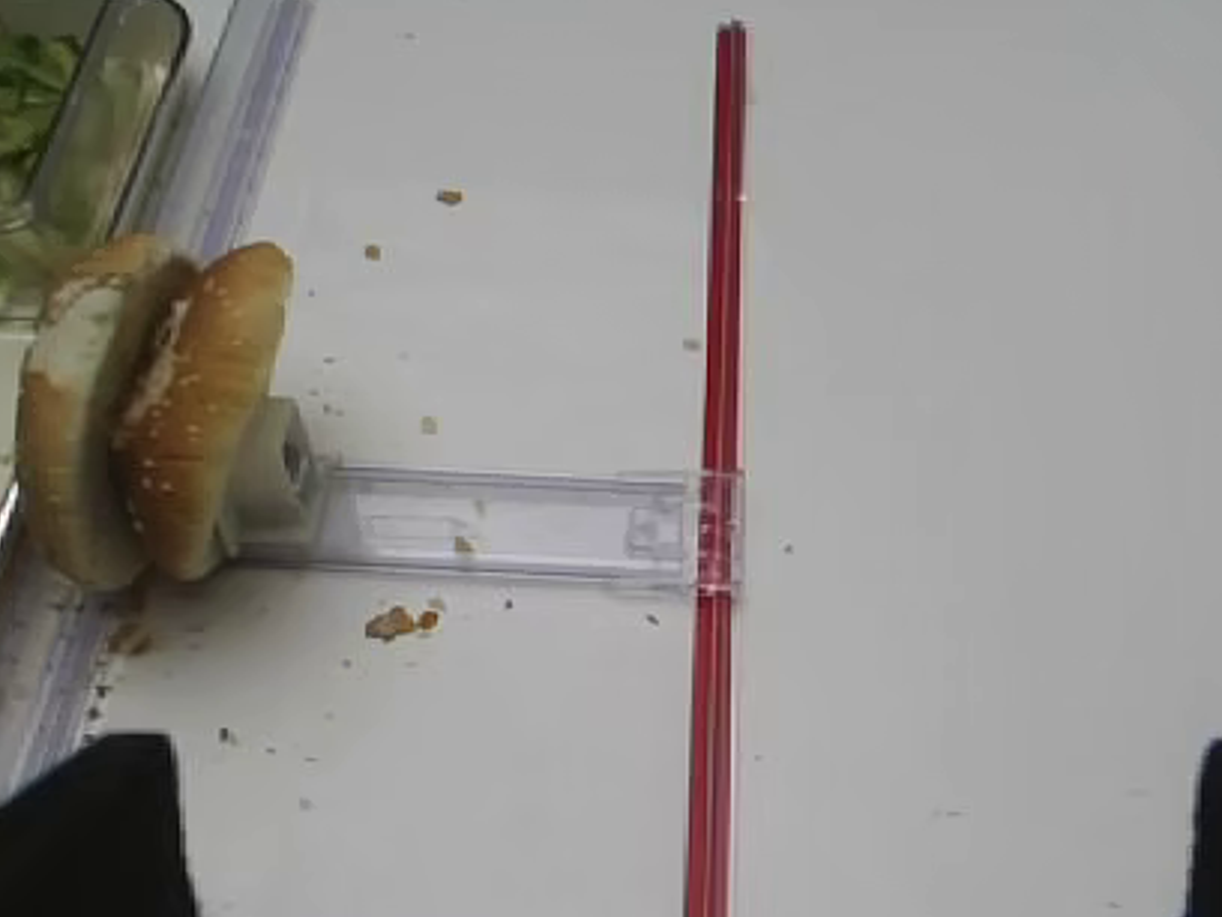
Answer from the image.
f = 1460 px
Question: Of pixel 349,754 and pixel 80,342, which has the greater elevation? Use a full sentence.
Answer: The one that's higher is pixel 80,342.

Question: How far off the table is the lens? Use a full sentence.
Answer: The lens's height over the table is 0.341 m.

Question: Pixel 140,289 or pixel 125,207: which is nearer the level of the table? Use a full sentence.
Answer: Of pixel 140,289 and pixel 125,207, pixel 125,207 is lower.

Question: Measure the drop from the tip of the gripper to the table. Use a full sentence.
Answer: The fingertips are 0.226 m off the table.

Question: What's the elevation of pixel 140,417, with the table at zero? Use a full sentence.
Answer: Pixel 140,417 is 0.069 m above the table.

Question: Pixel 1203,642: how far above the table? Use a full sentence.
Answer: Pixel 1203,642 is 0.000 m above the table.

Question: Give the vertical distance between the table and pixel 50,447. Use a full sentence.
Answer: Pixel 50,447 is 0.076 m above the table.

